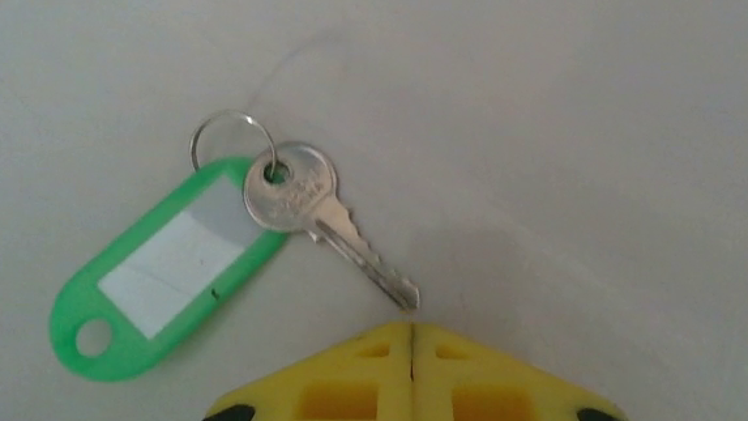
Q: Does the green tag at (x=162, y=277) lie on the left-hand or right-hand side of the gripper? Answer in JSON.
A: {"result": "left"}
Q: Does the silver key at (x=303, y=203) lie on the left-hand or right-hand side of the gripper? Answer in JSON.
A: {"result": "left"}
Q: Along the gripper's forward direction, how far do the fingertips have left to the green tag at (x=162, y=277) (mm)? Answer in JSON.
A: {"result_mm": 7}
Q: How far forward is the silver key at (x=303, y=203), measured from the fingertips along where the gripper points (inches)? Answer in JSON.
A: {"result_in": 0.7}
